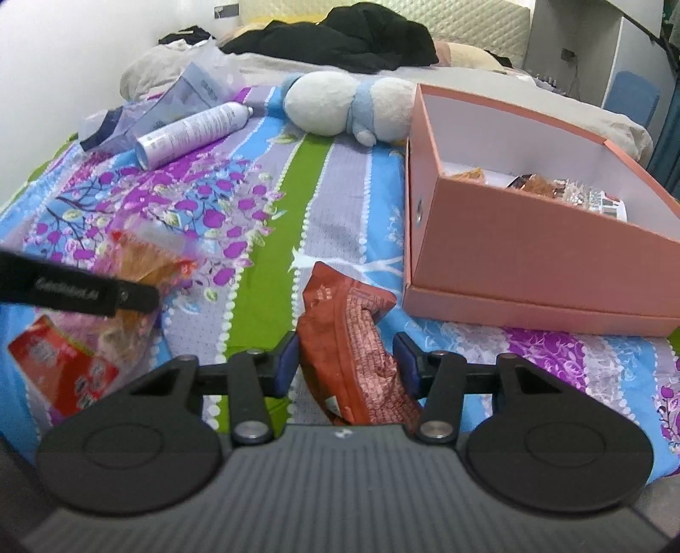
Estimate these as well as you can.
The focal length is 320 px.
Q1. Based on this photo, what's the distance between the pink box at pixel <531, 264> and the red-brown snack bag at pixel <353, 340>? Tell me briefly.
A1. Close to 14.3 cm.

Q2. Checking: how far is pixel <278, 41> from my camera right now? Tell me briefly.
A2. Estimated at 66.4 cm.

Q3. The red-brown snack bag at pixel <353, 340> — depth? Tell me briefly.
A3. Around 12.5 cm.

